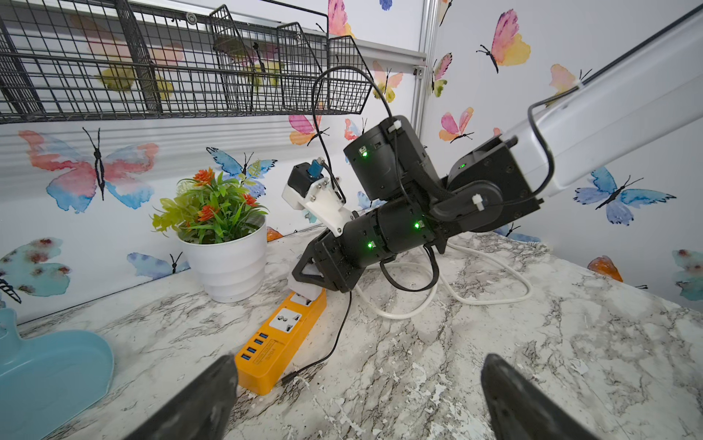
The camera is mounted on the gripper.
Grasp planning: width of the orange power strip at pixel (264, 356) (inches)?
roughly 2.2 in

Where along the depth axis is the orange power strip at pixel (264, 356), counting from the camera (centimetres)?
Close to 29.2 cm.

